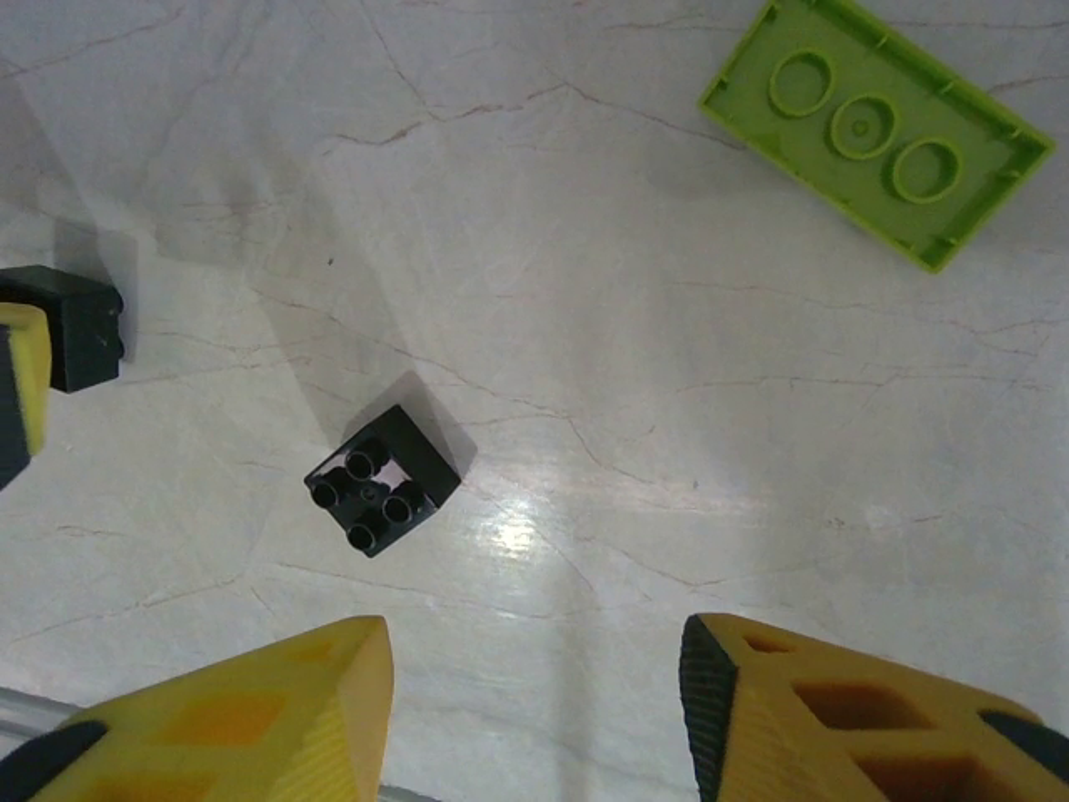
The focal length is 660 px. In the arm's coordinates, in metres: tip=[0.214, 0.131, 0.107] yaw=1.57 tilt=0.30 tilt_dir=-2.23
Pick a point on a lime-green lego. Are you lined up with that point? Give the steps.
Lime-green lego: at (874, 124)
Where the gripper would land: (618, 435)
Error right in the image ~ 0.055 m
Error up in the image ~ 0.078 m
Image right, in the arm's axes = (cos(yaw), sin(yaw)) = (cos(1.57), sin(1.57)) = (0.001, 1.000)
Image up, in the arm's axes = (-sin(yaw), cos(yaw)) = (-1.000, 0.001)
Move = error right * image right + error up * image up = 0.055 * (0.001, 1.000) + 0.078 * (-1.000, 0.001) = (-0.078, 0.055) m
Target = tip + move = (0.214, 0.131) + (-0.078, 0.055) = (0.136, 0.186) m
Distance to move = sqrt((-0.078)**2 + 0.055**2) = 0.095 m
Lined up (within 0.02 m)? 0.095 >= 0.02, so no
